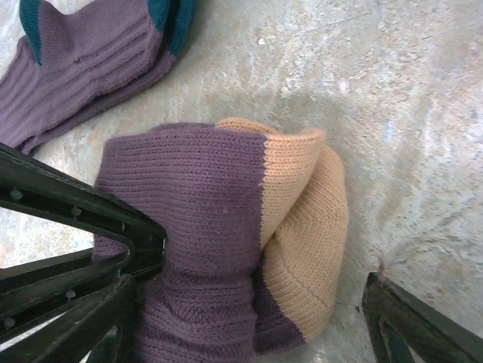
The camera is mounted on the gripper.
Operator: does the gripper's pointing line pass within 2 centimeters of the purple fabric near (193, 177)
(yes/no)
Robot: no
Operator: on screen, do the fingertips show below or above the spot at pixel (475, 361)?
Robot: above
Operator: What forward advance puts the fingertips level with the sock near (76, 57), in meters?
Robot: 0.137 meters
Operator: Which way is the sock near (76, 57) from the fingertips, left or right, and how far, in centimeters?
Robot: 11.4 centimeters to the left
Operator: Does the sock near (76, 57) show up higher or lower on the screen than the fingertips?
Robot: higher
